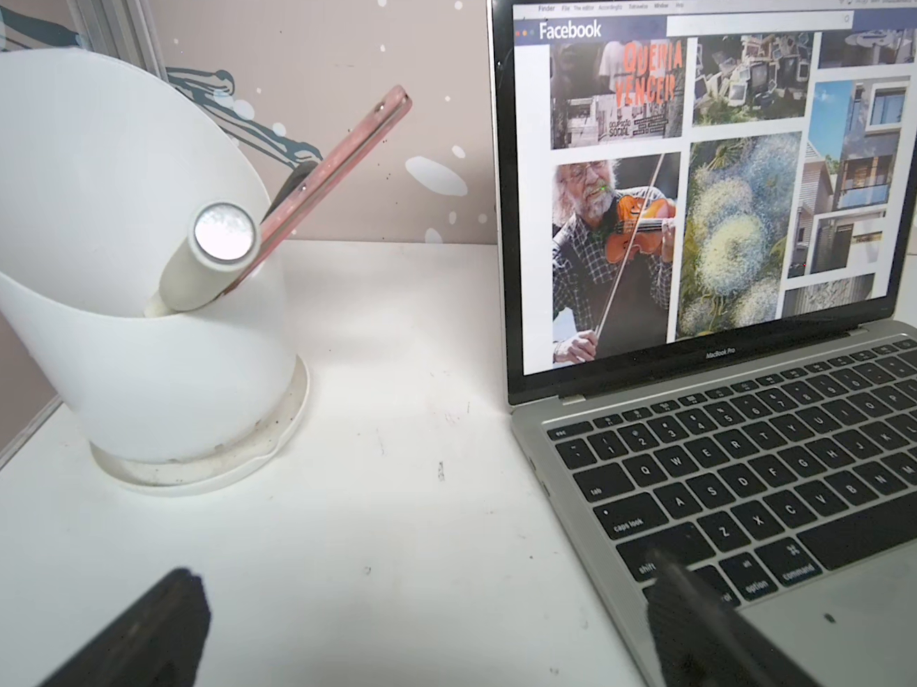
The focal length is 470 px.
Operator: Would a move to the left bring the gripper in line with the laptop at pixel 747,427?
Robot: No
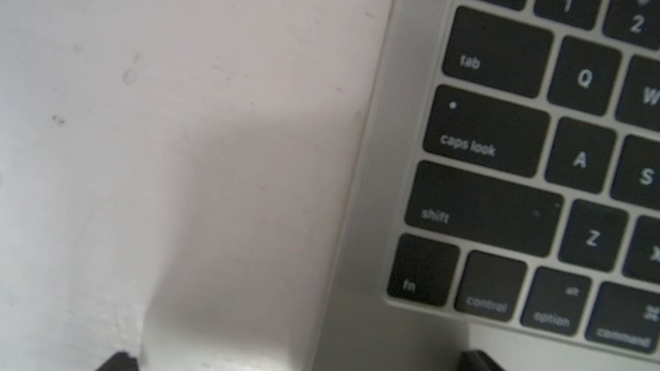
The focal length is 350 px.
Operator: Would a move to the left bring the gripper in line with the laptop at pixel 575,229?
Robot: No
